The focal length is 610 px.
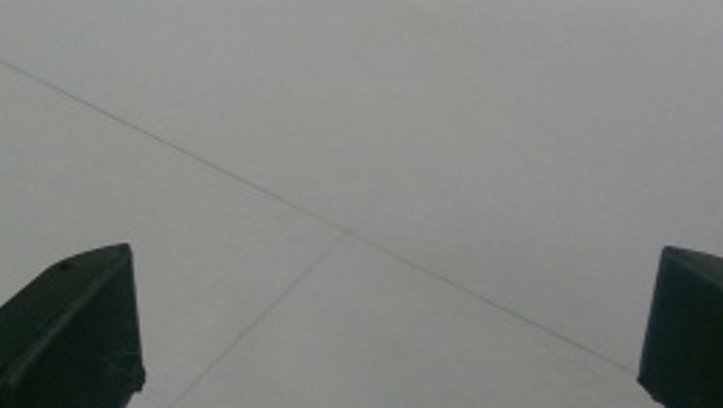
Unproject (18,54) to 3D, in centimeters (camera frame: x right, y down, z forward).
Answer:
(-17.0, -7.4, 29.7)

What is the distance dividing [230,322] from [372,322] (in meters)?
0.041

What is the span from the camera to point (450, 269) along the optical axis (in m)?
0.180

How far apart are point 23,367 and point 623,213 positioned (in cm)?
17.6

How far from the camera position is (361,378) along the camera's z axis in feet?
0.511

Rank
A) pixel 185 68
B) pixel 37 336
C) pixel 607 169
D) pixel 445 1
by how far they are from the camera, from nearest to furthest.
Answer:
pixel 37 336, pixel 607 169, pixel 185 68, pixel 445 1

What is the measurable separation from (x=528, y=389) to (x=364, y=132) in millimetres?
116

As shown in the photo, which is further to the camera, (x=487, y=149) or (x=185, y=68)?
(x=185, y=68)

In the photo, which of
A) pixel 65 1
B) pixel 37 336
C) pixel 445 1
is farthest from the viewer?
pixel 65 1

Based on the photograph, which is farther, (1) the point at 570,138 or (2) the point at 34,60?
(2) the point at 34,60

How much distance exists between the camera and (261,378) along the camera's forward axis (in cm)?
15.8

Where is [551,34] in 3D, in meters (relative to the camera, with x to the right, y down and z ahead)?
(0.081, -0.072, 0.271)

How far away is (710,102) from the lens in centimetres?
22.9

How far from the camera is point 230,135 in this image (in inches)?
9.29

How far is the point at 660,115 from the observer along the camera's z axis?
0.740 ft

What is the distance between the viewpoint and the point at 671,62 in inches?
9.81

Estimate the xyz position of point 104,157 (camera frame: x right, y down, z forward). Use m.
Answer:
(-0.100, -0.018, 0.232)

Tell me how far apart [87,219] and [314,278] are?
0.087m

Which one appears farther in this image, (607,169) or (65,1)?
(65,1)

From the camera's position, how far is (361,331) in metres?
0.166

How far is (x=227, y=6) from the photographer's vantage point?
1.033 feet

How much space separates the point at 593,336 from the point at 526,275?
0.084 feet

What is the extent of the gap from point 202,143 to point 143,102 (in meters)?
0.045
